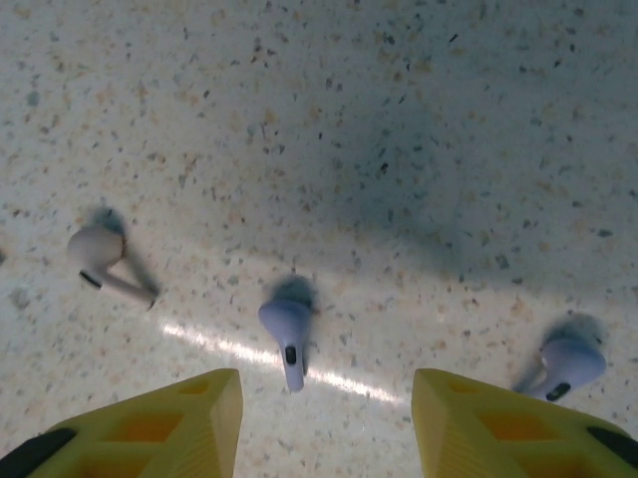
- Shift needed to aim at the pale pink earbud seen at column 98, row 249, excluding any forward motion? Roughly is fine. Write numbers in words.
- seven centimetres to the left; two centimetres up
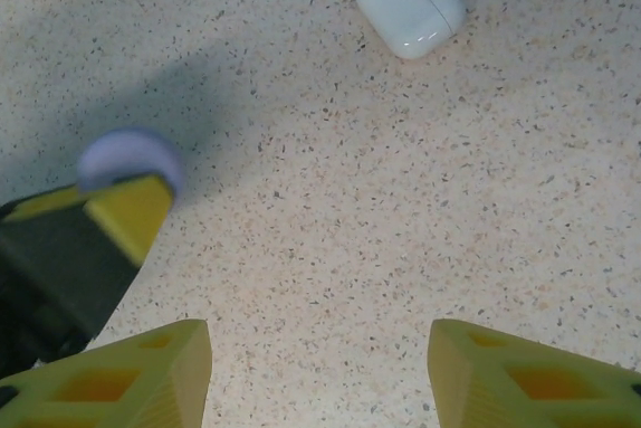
- Shift needed to aim at the white case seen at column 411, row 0, excluding any forward motion? Roughly is fine. Write numbers in words.
- five centimetres to the right; five centimetres up
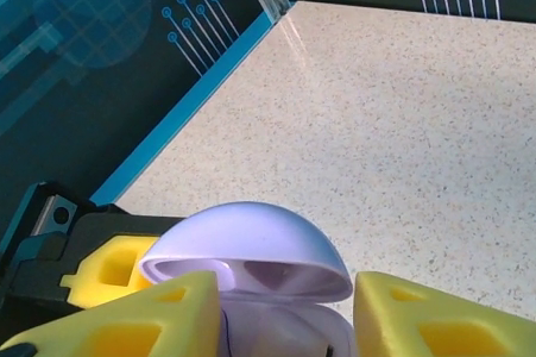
- Shift needed to aim at the earbud seen at column 295, row 355, excluding any forward motion? Roughly is fine. Write numbers in words.
- zero centimetres to the right; two centimetres down
